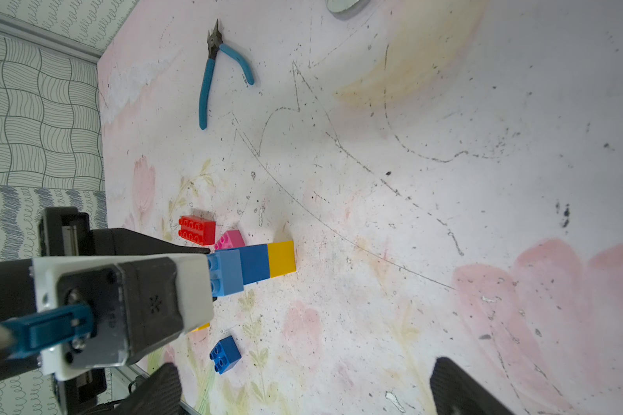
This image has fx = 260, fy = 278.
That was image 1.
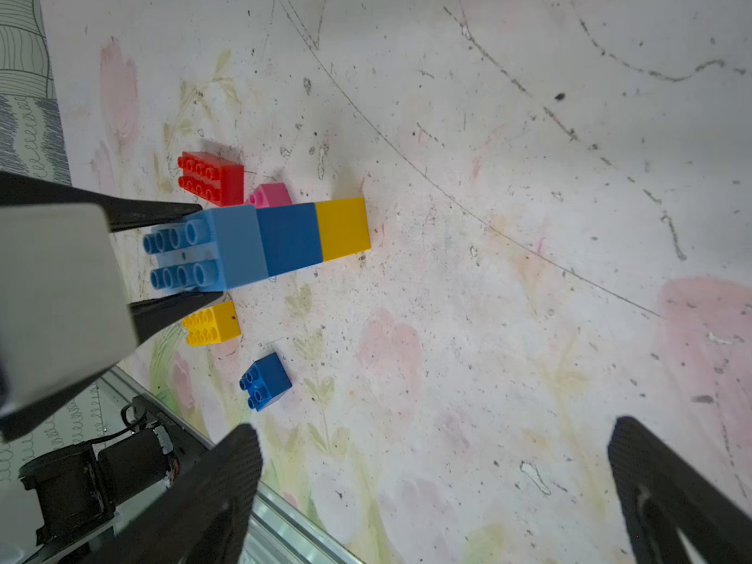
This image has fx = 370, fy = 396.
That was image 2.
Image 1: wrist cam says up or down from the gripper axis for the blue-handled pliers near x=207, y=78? The answer is up.
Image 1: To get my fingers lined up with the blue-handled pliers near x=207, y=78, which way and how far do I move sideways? About 13.4 centimetres to the left, I think.
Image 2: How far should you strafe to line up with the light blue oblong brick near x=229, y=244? Around 8.5 centimetres to the left.
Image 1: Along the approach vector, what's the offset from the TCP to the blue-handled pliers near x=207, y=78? 34.6 centimetres more.
